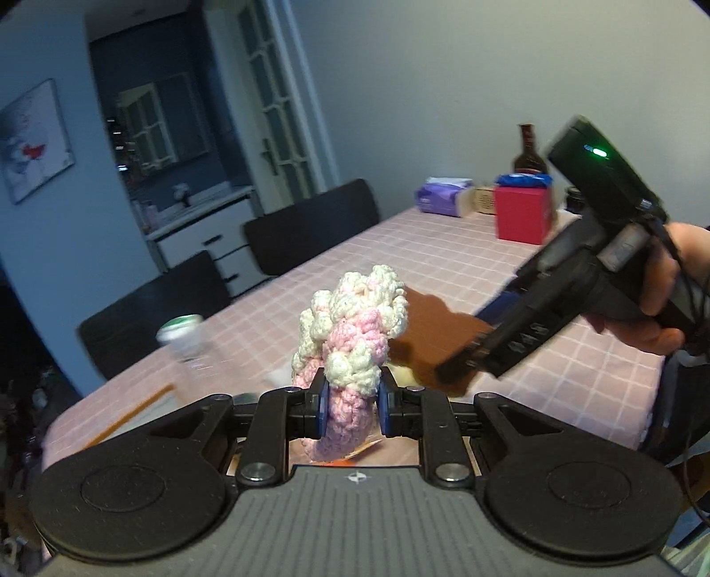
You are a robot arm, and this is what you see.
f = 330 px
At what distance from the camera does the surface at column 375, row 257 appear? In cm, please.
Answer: 77.6 centimeters
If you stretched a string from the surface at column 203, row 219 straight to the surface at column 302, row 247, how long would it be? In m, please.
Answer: 1.370 meters
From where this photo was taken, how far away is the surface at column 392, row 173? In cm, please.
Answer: 114.8 centimeters
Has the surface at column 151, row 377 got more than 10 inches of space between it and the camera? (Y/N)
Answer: Y
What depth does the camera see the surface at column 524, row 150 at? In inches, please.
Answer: 26.9 inches
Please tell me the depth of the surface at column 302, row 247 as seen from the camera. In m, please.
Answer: 0.915 meters
